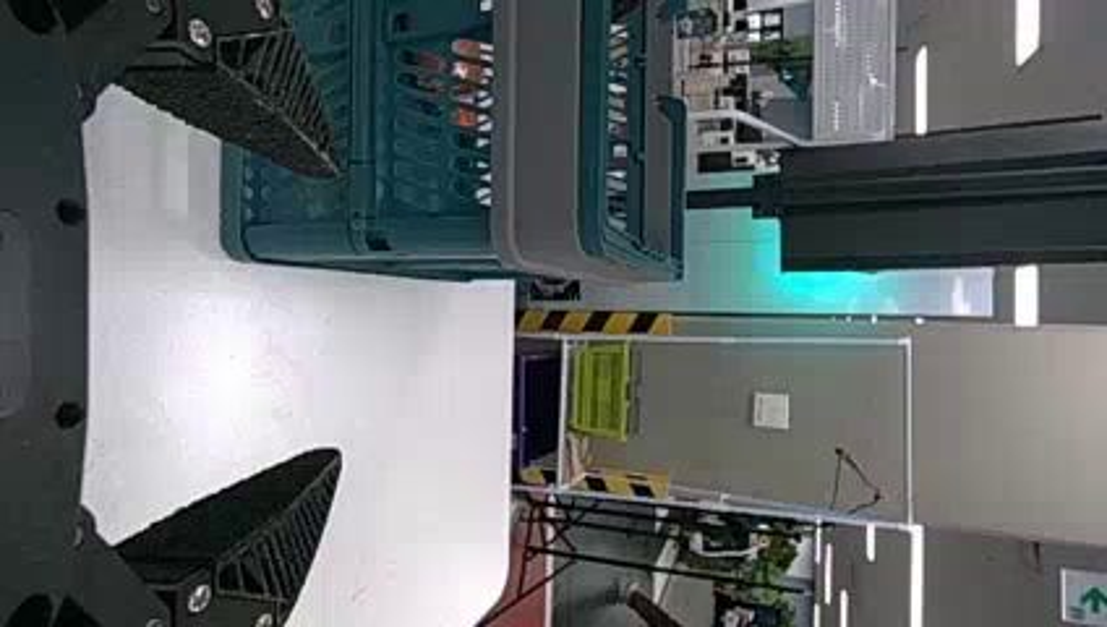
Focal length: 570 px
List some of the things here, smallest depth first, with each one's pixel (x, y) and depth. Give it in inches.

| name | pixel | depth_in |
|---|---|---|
| teal plastic basket | [408, 87] | 12.5 |
| lime green plastic crate | [601, 406] | 77.4 |

